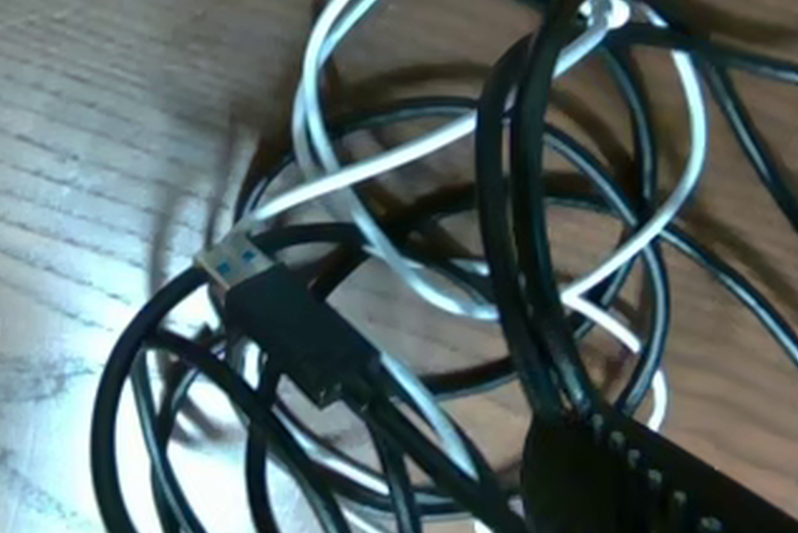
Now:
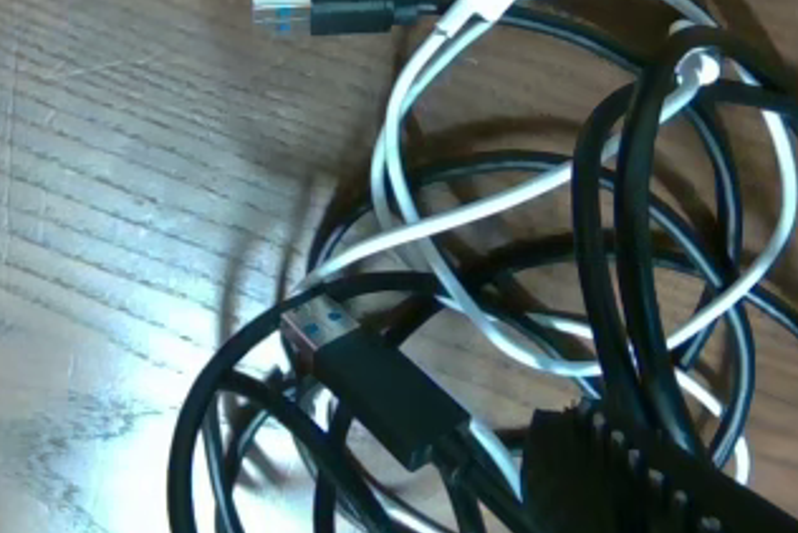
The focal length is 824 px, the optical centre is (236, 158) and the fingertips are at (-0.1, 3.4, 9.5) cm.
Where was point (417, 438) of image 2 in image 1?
[325, 376]
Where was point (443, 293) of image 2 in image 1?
[365, 241]
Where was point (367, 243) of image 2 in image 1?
[290, 194]
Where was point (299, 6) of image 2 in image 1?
out of view
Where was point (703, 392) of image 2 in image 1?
[622, 330]
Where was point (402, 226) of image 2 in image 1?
[324, 175]
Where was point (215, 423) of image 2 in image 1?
[146, 379]
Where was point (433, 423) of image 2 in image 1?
[343, 361]
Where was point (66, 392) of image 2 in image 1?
out of view
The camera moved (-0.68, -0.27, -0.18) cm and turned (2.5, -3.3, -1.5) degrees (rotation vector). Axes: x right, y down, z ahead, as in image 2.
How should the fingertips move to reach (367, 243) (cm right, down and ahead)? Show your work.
In image 1: (290, 194)
Lens distortion: small
Corrected for the turn = (290, 194) rotated by (-2.5, 3.3, 1.5) degrees = (337, 232)
Shift in x = 337 − 367 = -30 px
Pixels from centre = 337 − 236 = 101 px
Depth = (focal length × move right − pixels from centre × move ahead) / shift = (824 × (-0.68) − 101 × (-0.18)) / (-30) = (-560.32 − (-18.18)) / (-30) = -542.14 / (-30) = 18.1 cm
Right of the camera = (x − centre x) × depth / focal length = (367 − 236) × 18.1 / 824 = 2.9 cm
Down from the camera = (y − centre y) × depth / focal length = (243 − 158) × 18.1 / 824 = 1.9 cm
Offset = (right, down, depth) − fingertips = (2.9, 1.9, 18.1) − (-0.1, 3.4, 9.5) = (3.0, -1.5, 8.6) cm
Between the fingers? no
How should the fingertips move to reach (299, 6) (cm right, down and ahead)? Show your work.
In image 1: out of view, so can't triangulate
Depth ≈ 17.0 cm
Right of the camera = (x − centre x) × depth / focal length = (299 − 236) × 17.0 / 824 = 1.3 cm
Down from the camera = (y − centre y) × depth / focal length = (6 − 158) × 17.0 / 824 = -3.1 cm
Offset = (right, down, depth) − fingertips = (1.3, -3.1, 17.0) − (-0.1, 3.4, 9.5) = (1.4, -6.5, 7.5) cm
Between the fingers? no
